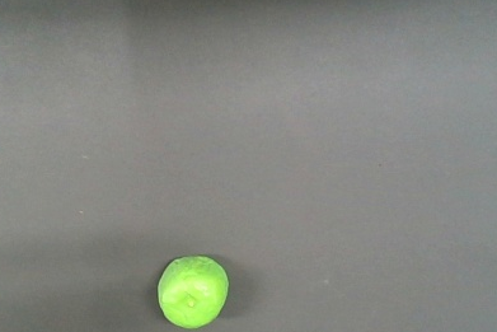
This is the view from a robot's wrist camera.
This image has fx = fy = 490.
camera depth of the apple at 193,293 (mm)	503
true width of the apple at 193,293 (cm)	8
